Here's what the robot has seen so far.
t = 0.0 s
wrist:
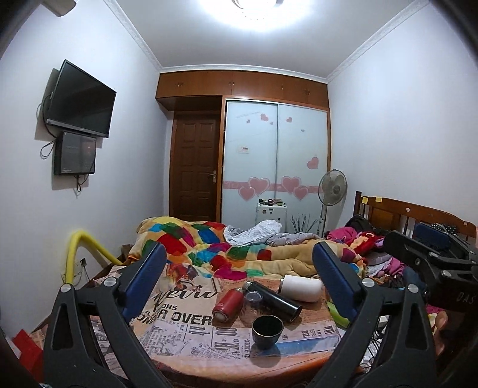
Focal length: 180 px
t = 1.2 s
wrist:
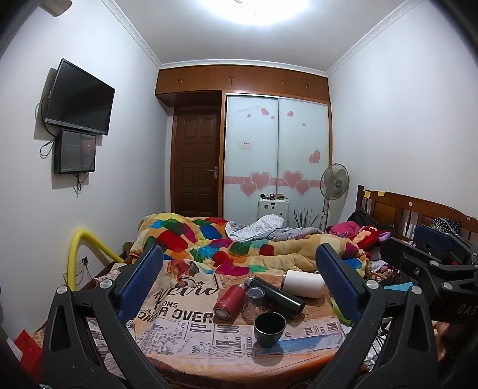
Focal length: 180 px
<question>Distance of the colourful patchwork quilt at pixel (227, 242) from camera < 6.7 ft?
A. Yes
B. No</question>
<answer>A. Yes</answer>
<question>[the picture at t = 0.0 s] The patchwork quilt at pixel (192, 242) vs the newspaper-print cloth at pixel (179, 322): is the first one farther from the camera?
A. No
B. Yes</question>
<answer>B. Yes</answer>
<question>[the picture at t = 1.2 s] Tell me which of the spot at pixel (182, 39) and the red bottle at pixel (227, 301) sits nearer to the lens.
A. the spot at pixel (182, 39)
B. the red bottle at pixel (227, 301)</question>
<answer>B. the red bottle at pixel (227, 301)</answer>
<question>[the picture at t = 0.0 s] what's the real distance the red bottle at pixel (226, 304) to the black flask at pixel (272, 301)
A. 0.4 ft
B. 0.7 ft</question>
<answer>A. 0.4 ft</answer>
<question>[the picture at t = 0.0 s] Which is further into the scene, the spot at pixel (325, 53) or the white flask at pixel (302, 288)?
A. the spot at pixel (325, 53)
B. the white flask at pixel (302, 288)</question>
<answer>A. the spot at pixel (325, 53)</answer>
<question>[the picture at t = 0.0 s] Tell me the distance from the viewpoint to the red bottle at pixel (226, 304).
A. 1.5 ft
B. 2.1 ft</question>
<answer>A. 1.5 ft</answer>
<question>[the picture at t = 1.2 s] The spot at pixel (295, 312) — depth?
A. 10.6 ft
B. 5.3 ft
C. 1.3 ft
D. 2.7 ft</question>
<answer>C. 1.3 ft</answer>
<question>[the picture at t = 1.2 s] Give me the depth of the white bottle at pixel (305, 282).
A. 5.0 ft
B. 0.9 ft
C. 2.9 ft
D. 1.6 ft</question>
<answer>D. 1.6 ft</answer>
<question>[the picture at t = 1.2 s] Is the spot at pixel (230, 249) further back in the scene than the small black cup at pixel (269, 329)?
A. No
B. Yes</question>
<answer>B. Yes</answer>
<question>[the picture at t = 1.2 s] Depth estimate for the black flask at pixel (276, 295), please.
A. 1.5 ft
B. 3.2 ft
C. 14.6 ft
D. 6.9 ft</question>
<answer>A. 1.5 ft</answer>
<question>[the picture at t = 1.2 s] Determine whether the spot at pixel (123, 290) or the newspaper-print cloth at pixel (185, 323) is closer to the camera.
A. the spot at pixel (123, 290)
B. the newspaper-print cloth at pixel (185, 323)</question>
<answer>A. the spot at pixel (123, 290)</answer>
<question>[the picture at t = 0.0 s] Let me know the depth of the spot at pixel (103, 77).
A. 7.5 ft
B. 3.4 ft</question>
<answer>B. 3.4 ft</answer>
